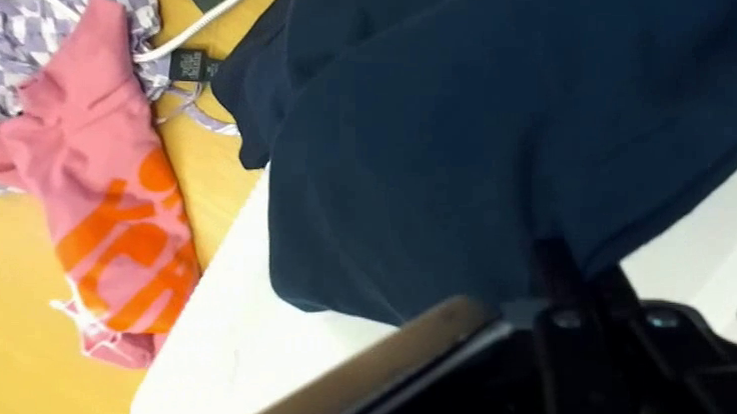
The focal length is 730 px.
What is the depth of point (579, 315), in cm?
13.0
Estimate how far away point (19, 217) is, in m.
0.57
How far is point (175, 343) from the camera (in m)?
0.42
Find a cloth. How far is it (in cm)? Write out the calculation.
Position in the image: (75, 151)
Endpoints: (40, 70), (132, 366)
Size in pixels = √((132 - 40)² + (366 - 70)²) = 310 px
Real size ≈ 22.9 cm
Depth = focal length · real size / size in pixels = 730 · 22.9 / 310 = 53.9 cm
